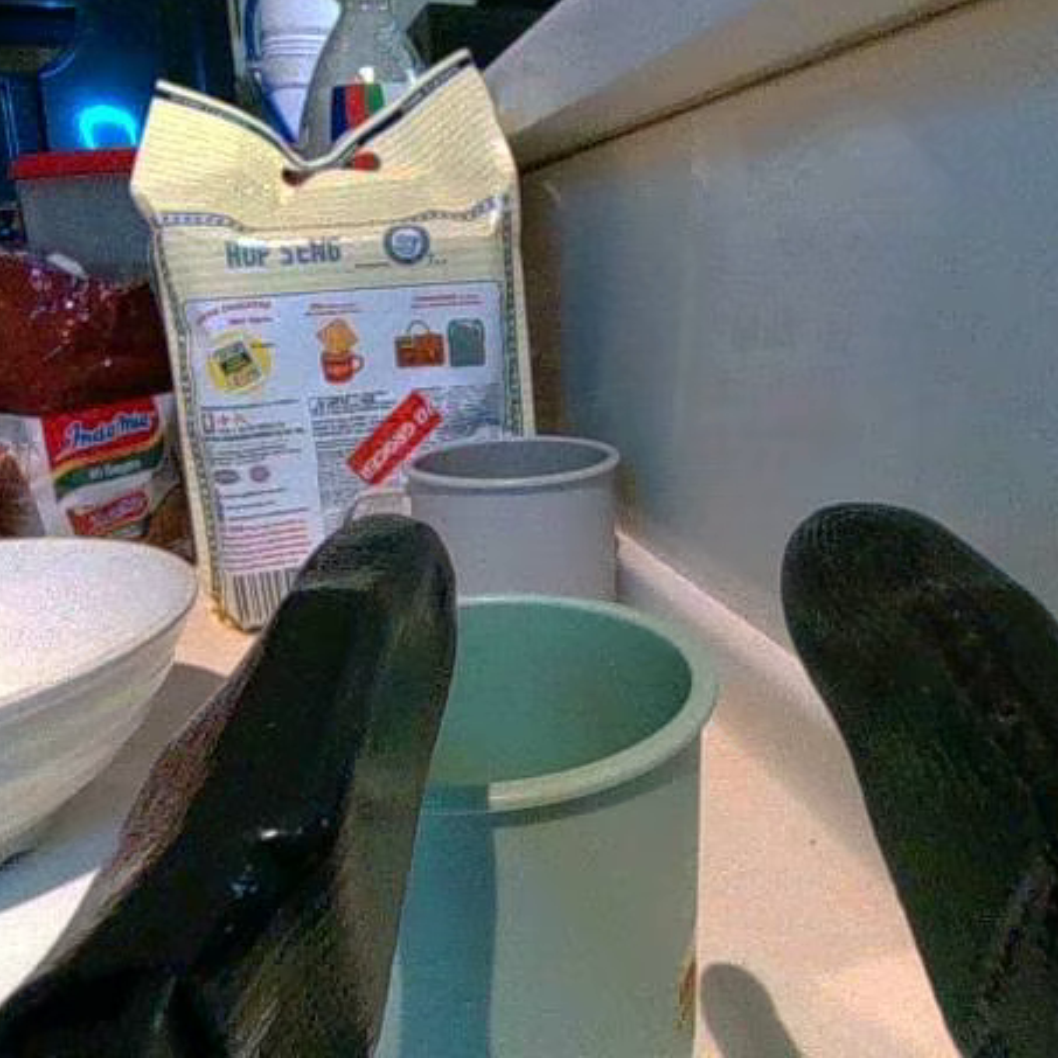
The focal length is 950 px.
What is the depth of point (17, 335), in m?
0.435
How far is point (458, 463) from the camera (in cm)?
40.6
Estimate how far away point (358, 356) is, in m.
0.394
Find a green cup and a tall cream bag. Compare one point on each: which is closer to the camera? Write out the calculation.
Green cup: at (547, 928), depth ≈ 14.3 cm
Tall cream bag: at (339, 293), depth ≈ 38.3 cm
Comparison: 14.3 < 38.3
Closer to the camera: green cup
